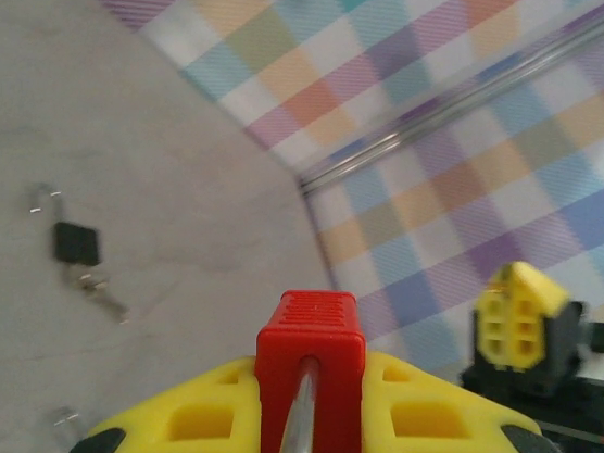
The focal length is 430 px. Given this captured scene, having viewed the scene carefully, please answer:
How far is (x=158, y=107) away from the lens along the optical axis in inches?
20.94

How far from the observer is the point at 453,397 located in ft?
0.236

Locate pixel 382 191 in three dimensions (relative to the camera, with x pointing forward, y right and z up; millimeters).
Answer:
(937, 178, 77)

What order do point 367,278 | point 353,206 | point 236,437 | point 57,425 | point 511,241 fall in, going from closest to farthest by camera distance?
point 236,437 < point 57,425 < point 511,241 < point 367,278 < point 353,206

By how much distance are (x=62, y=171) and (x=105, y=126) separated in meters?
0.093

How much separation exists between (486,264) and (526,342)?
0.569 m

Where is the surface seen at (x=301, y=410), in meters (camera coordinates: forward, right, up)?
(0.066, 0.000, -0.028)

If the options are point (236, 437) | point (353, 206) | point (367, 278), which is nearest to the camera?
point (236, 437)

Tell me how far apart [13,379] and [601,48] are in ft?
3.410

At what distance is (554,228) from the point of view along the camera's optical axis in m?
0.754

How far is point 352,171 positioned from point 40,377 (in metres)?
0.802

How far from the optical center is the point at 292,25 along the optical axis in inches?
25.66

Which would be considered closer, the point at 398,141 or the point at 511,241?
the point at 511,241

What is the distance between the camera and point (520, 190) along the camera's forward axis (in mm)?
802

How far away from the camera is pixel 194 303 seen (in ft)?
1.372

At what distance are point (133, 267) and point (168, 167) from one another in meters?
0.161

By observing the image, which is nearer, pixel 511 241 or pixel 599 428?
pixel 599 428

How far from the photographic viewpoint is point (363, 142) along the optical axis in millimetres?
949

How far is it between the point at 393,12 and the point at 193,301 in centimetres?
55.8

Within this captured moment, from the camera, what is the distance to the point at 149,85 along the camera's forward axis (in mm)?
537

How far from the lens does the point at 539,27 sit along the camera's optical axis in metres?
0.796

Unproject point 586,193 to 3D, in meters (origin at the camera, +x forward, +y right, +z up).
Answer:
(0.747, 0.507, 0.058)

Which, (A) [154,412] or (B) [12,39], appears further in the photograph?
(B) [12,39]
